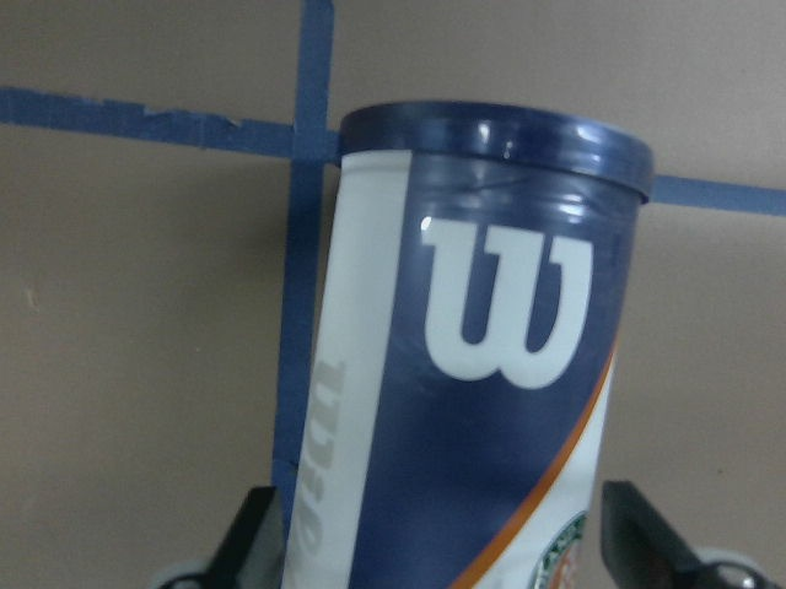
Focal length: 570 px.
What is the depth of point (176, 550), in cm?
17.4
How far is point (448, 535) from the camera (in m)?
0.112
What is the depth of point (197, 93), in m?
0.163
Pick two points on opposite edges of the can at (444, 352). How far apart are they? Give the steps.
Real size ≈ 6.5 cm
Edges: (319, 337), (610, 374)
Apparent size = √((610 - 319)² + (374 - 337)²) = 293 px
